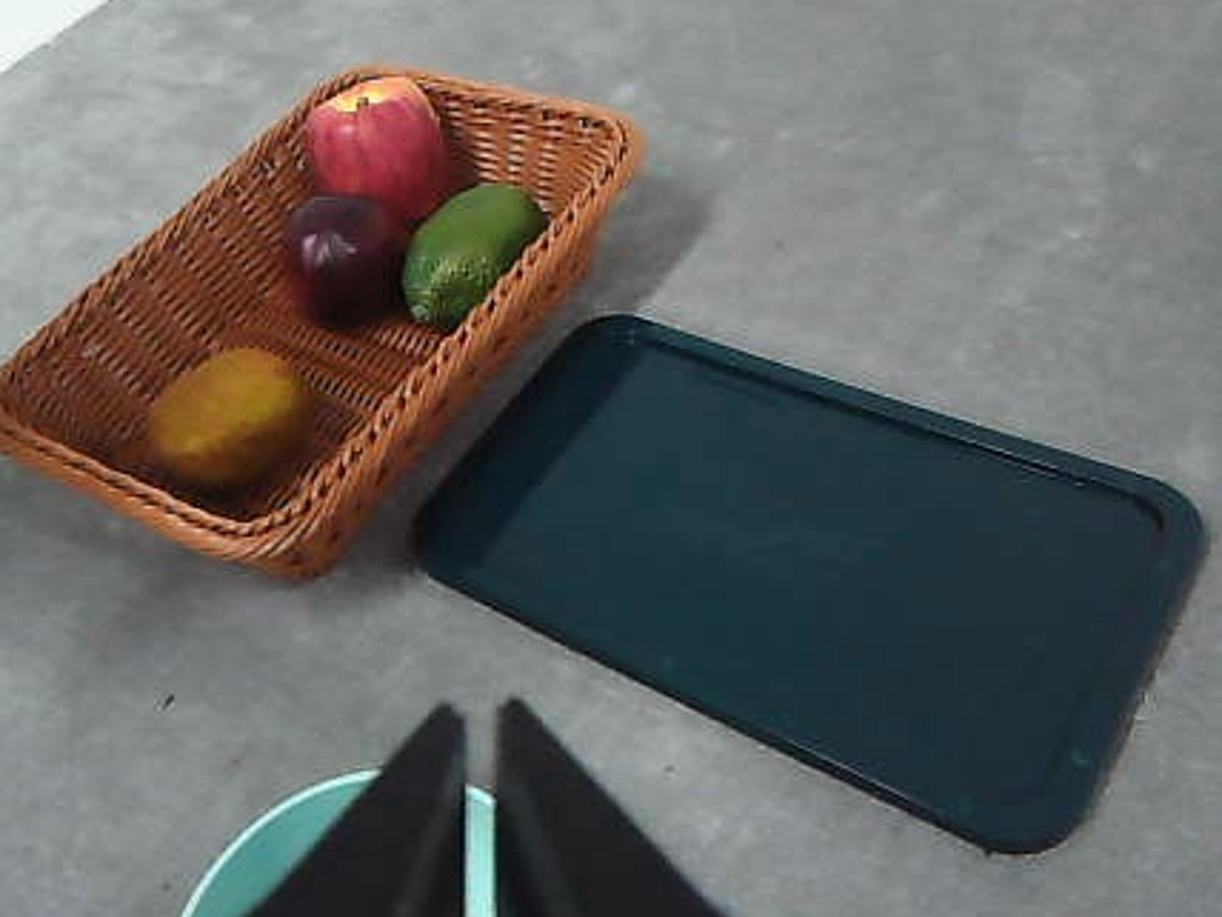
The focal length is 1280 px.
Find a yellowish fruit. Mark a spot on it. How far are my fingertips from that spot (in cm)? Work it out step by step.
Where the fingertips would meet: at (484, 745), depth ≈ 12.3 cm
Yellowish fruit: at (226, 418), depth ≈ 53.6 cm
Ahead = object depth - fingertip depth = 53.6 - 12.3 = 41.3 cm
Right of the fingertips ≈ -10.4 cm
Down from the fingertips ≈ -3.7 cm
Total distance = √(ahead² + right² + down²) = √(41.3² + (-10.4)² + (-3.7)²) = 42.7 cm
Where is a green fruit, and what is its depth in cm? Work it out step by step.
Position in the image: (469, 249)
Edges: (408, 306), (523, 191)
Apparent size = √((523 - 408)² + (306 - 191)²) = 163 px
Real size ≈ 7.5 cm
Depth = focal length · real size / apparent size = 1280 · 7.5 / 163 = 58.9 cm
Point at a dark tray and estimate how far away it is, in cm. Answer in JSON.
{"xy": [823, 572], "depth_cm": 48.6}
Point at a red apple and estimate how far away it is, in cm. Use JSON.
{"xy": [381, 141], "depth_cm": 61.6}
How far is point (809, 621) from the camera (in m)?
0.472
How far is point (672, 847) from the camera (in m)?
0.428
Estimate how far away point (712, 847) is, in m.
0.426
